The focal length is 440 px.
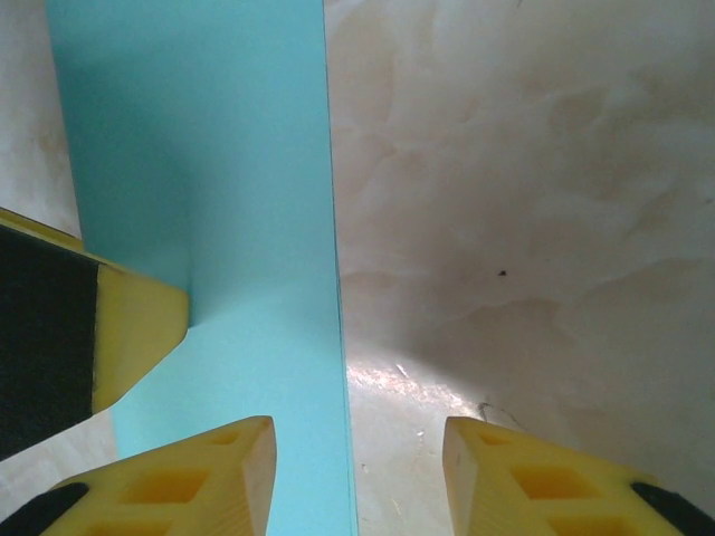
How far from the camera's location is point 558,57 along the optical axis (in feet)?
0.26

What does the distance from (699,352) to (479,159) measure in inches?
2.10

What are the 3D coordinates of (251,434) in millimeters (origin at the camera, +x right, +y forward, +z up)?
(-19, 80, -30)

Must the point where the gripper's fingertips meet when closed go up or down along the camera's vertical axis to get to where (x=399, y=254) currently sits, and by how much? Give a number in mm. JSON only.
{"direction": "up", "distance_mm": 40}

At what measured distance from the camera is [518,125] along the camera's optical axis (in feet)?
0.28

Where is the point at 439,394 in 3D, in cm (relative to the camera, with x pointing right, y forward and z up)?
(2.0, 10.6, -2.9)

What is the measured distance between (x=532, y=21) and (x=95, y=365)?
0.389 ft

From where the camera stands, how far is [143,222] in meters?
0.16

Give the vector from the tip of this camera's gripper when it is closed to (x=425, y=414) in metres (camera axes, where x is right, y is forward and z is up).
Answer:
(0.016, 0.016, 0.000)

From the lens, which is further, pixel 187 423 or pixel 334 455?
pixel 187 423

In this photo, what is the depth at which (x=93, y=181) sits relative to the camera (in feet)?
0.56

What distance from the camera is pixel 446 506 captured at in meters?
0.11

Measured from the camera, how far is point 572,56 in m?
0.08

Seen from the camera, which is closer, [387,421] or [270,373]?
[387,421]

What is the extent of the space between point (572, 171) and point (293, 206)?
0.226ft

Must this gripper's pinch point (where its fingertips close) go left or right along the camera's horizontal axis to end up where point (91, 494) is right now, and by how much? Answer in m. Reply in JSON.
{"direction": "left", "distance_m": 0.039}

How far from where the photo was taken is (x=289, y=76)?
0.370ft

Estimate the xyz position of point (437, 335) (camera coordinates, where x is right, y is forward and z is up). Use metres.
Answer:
(0.019, 0.104, -0.015)

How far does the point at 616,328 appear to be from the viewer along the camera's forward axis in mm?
83

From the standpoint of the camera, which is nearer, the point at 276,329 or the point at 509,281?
the point at 509,281

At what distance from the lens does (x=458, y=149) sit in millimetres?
93

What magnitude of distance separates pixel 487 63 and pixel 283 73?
54 mm

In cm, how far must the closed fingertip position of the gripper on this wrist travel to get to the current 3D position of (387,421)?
2.4

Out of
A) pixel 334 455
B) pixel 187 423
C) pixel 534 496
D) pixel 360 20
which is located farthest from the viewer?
pixel 187 423

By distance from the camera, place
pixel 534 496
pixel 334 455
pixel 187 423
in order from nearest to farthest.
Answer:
pixel 534 496 < pixel 334 455 < pixel 187 423

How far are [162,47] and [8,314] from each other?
93 millimetres
